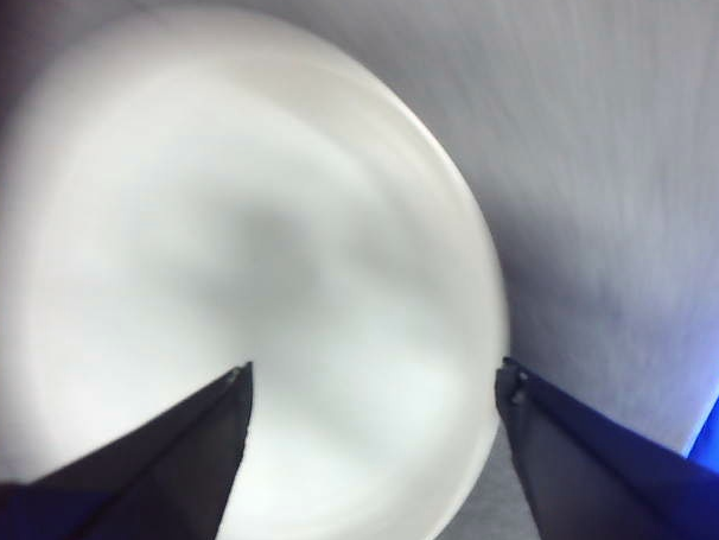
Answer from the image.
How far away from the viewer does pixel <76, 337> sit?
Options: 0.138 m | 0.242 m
0.242 m
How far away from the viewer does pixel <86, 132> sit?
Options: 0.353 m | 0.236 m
0.236 m
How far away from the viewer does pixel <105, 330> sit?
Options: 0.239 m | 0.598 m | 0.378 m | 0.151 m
0.239 m
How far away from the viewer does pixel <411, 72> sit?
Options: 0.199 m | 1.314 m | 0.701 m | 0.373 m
0.199 m
